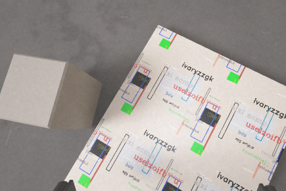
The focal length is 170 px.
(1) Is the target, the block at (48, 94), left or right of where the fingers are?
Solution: Left.
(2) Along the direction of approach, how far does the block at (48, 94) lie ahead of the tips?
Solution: 1.8 centimeters.
